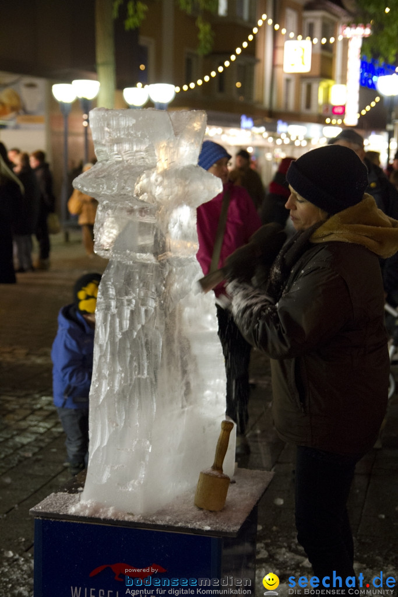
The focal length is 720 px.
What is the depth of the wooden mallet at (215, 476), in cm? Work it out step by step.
Edge pixels: (228, 419), (207, 511)
Physical span ≈ 31.2 cm
Span in pixels = sqrt((228 - 207)^2 + (511 - 419)^2) = 94 px
Distance = focal length * physical span / span in pixels = 720 * 31.2 / 94 = 239.0 cm
